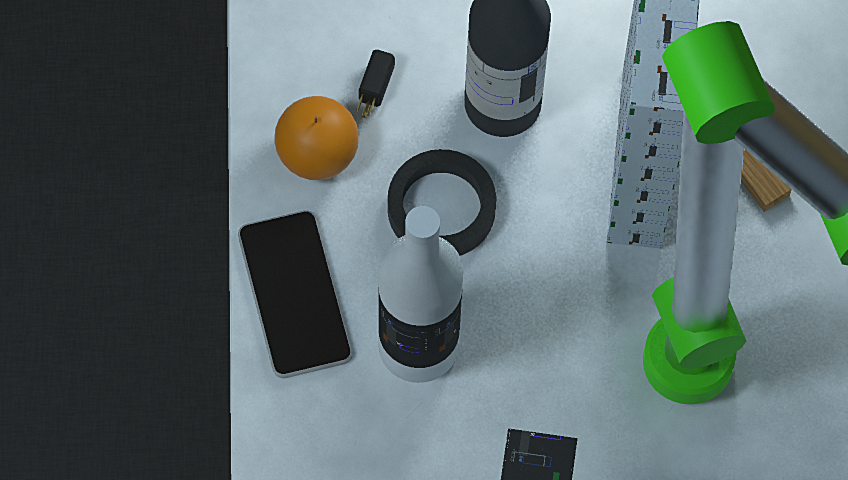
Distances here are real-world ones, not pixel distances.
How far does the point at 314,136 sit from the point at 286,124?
0.106 ft

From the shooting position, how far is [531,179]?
10.537 feet

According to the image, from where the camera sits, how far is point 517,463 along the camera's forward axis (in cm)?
286.9

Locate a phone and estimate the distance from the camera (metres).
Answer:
(295, 294), 3.154 metres

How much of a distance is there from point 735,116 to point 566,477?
0.473 meters

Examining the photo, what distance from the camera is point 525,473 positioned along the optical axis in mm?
2866

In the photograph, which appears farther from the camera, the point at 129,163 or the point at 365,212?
the point at 129,163

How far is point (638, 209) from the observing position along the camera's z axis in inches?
122.22

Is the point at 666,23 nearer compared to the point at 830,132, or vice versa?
the point at 666,23

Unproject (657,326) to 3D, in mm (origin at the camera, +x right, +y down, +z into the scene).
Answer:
(220, 81, 3117)

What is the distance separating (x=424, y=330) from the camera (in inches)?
118.23

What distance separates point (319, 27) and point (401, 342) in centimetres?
39.0

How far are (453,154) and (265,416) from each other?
31.5 cm

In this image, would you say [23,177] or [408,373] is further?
[23,177]

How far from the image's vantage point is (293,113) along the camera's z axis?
124.41 inches

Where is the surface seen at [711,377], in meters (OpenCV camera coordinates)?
(0.269, 0.129, 3.099)

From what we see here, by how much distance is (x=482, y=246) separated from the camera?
10.447 ft

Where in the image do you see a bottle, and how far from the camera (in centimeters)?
(420, 300), 294.9 centimeters

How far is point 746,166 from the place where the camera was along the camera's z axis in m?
3.201
